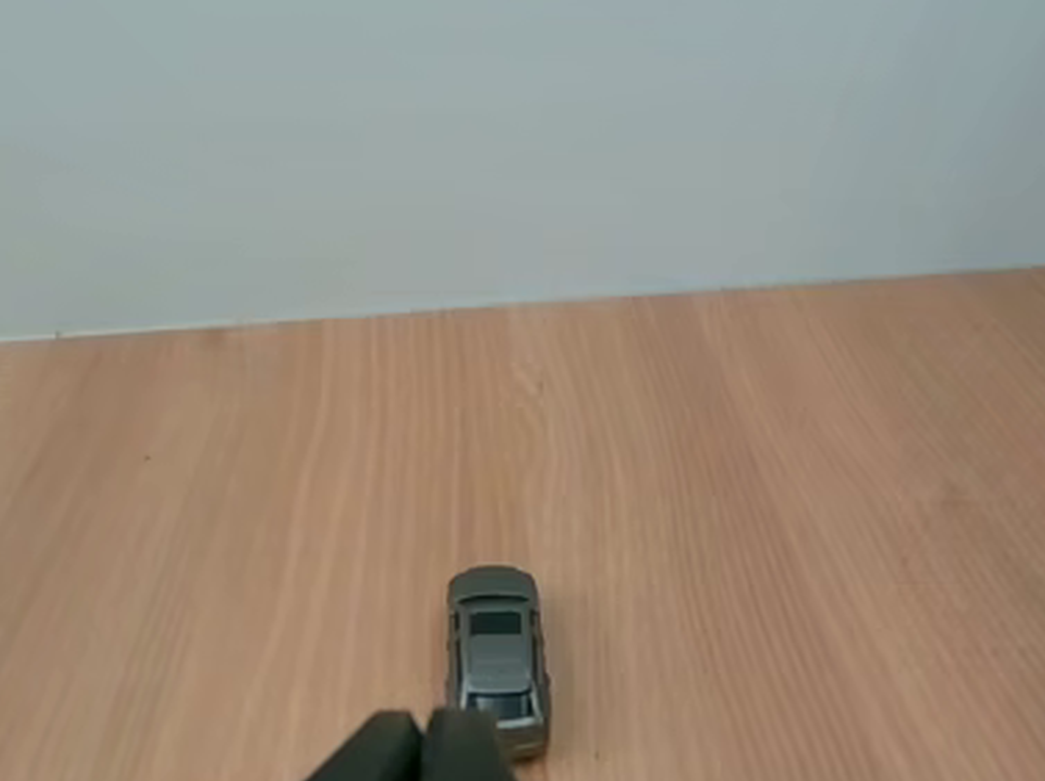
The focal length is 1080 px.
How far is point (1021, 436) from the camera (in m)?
0.388
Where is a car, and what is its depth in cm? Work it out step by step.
Location: (497, 674)
Edges: (450, 661), (544, 661)
Size in the image = 544 - 450 = 94 px
Physical size ≈ 2.4 cm
Depth = focal length · physical size / size in the image = 1080 · 2.4 / 94 = 27.6 cm
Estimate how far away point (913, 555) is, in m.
0.336
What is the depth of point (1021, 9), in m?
0.432
